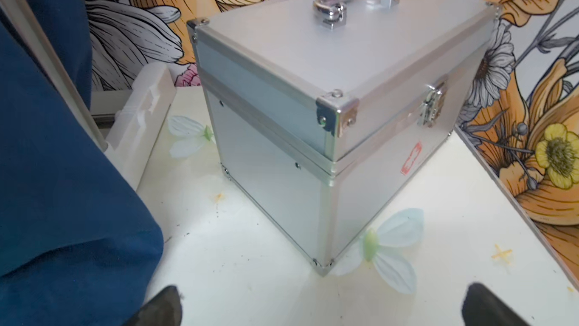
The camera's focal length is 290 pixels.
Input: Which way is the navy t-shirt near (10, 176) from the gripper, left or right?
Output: Horizontally, the navy t-shirt near (10, 176) is offset from the gripper to the left.
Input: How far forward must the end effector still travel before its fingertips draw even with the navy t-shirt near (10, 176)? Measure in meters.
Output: The along-axis distance from the fingertips to the navy t-shirt near (10, 176) works out to 0.068 m.
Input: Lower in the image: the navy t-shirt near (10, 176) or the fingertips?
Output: In the image, the fingertips appear lower than the navy t-shirt near (10, 176).
